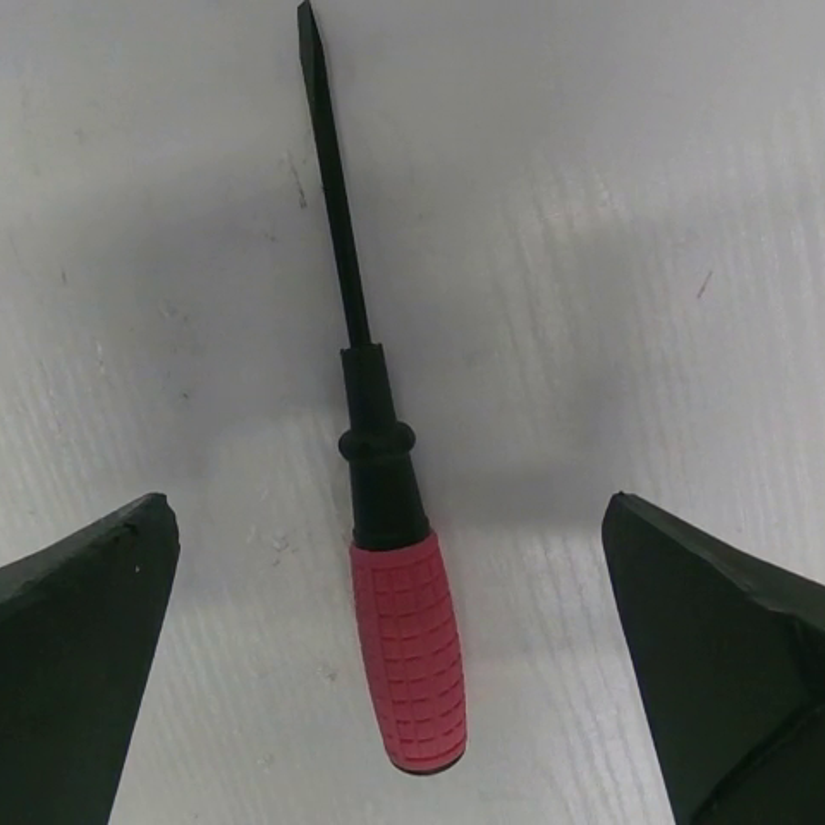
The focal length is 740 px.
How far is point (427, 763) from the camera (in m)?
0.17
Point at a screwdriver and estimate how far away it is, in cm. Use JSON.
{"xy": [399, 574], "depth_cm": 15.6}
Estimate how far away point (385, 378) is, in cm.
15.8
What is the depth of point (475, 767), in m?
0.19
